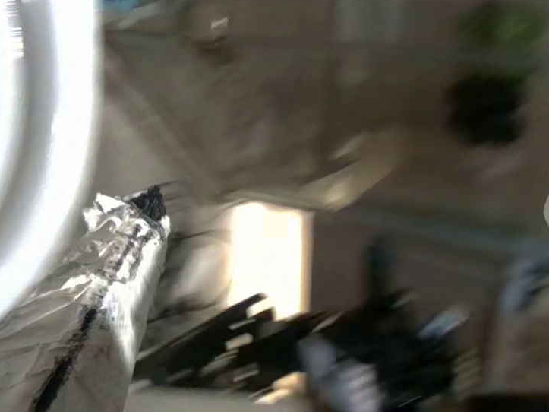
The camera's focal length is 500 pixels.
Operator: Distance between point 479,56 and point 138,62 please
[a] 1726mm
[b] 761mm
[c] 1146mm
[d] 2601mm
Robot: c
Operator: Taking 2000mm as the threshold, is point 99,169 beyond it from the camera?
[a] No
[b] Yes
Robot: a
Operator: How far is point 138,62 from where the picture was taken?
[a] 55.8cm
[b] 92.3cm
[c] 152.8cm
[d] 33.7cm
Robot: b
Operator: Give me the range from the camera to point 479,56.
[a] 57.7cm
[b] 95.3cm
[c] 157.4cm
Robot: c
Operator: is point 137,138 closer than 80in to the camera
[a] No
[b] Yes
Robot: b
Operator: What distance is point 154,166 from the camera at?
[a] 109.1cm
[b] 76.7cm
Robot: a
